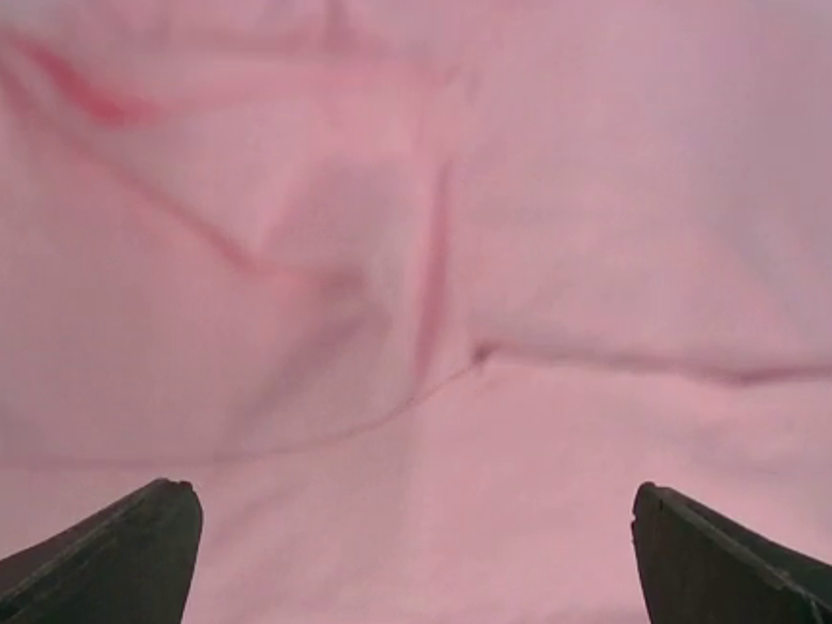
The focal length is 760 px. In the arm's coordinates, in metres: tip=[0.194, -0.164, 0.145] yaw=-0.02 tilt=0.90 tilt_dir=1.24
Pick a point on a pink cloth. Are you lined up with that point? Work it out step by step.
Pink cloth: pixel (418, 251)
Going straight down, the gripper lands at: (291, 453)
Error right in the picture ~ 0.047 m
Error up in the picture ~ 0.072 m
Picture right, in the arm's axes = (cos(yaw), sin(yaw)) = (cos(-0.02), sin(-0.02)) = (1.000, -0.020)
Picture up, in the arm's axes = (-sin(yaw), cos(yaw)) = (0.020, 1.000)
Move = error right * picture right + error up * picture up = 0.047 * (1.000, -0.020) + 0.072 * (0.020, 1.000) = (0.048, 0.071) m
Target = tip + move = (0.194, -0.164) + (0.048, 0.071) = (0.242, -0.093) m
Length of the move = sqrt(0.048**2 + 0.071**2) = 0.086 m
Lined up (within 0.02 m)? 0.086 >= 0.02, so no
